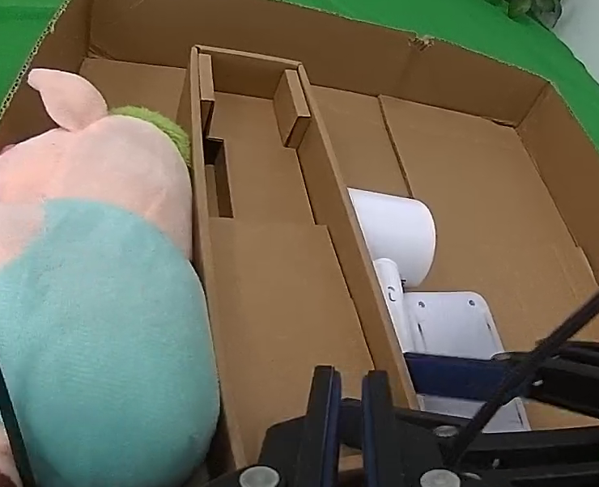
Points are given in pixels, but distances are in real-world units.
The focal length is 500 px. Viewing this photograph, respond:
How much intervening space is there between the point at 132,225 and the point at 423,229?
0.172 m

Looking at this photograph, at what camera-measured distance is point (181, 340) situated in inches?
6.14

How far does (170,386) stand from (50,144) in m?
0.121

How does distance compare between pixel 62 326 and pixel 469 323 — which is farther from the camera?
pixel 469 323

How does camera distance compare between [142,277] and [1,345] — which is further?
[142,277]

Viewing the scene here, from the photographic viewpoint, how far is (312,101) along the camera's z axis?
12.60 inches

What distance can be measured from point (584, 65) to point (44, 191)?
3.495ft

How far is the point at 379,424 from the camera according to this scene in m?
0.098

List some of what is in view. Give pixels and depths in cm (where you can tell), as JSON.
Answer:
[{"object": "plush pig", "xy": [87, 290], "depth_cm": 14.7}, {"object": "large cardboard box", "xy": [265, 30], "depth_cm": 38.3}, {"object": "narrow cardboard insert", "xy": [265, 257]}]

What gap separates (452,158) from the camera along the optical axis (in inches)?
17.11

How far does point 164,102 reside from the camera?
361 millimetres

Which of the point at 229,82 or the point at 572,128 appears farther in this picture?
the point at 572,128

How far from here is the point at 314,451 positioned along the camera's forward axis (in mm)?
90

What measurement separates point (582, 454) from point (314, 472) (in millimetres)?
86

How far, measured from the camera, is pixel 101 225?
16.7cm

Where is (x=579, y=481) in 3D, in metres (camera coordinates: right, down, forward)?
(0.069, 0.061, 0.102)

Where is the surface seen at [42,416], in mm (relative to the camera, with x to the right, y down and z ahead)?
(-77, 50, 128)

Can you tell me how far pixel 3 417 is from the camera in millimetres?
123
